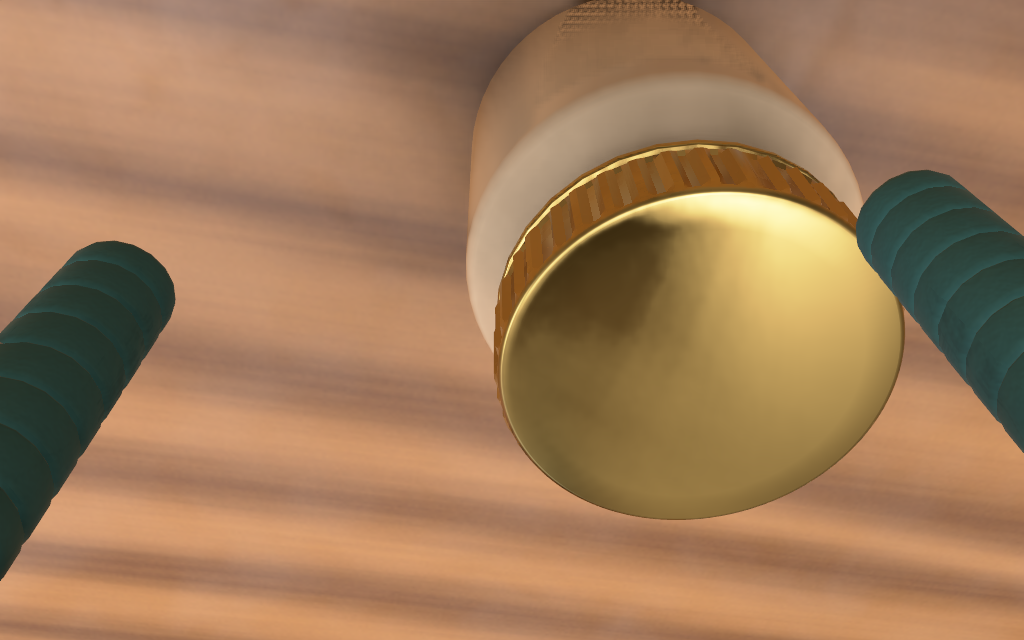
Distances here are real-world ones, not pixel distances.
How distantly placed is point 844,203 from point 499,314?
0.06 meters

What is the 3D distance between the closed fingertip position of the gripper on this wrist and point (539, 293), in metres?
0.02

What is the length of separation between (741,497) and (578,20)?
0.10m

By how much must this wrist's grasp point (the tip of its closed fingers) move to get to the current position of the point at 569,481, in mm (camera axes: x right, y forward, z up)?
(8, 22, -13)

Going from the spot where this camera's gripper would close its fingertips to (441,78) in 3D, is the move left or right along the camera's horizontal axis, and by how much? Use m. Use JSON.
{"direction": "left", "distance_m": 0.019}

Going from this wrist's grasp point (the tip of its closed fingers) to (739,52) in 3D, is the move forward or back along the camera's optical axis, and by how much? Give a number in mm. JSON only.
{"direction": "forward", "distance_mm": 42}

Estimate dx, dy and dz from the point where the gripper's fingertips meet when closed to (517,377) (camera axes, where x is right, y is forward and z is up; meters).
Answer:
(-0.001, 0.010, 0.006)

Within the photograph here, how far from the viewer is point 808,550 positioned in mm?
304

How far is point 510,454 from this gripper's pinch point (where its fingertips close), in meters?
0.15

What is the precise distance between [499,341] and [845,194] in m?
0.07

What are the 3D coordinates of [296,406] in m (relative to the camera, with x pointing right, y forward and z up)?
(-0.065, 0.267, -0.026)

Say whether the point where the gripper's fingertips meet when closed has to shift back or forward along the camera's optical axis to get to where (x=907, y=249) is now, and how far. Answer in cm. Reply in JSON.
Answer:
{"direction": "back", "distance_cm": 3.1}

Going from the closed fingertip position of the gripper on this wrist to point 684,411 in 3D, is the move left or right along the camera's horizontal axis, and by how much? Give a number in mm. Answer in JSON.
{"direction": "right", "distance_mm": 26}

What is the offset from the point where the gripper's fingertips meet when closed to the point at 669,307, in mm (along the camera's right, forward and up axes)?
(21, 4, 17)

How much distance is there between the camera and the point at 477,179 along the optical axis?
174 millimetres

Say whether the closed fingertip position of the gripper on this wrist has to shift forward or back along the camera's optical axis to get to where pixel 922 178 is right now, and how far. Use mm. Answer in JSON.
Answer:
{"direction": "back", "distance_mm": 25}

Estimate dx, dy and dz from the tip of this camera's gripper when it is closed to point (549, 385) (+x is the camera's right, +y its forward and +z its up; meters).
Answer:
(0.004, 0.011, 0.005)

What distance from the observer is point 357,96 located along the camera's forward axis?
0.710 ft

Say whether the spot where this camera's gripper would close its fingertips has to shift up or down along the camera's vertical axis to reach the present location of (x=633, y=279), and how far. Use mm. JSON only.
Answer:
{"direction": "up", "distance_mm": 21}

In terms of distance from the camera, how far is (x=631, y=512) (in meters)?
0.15
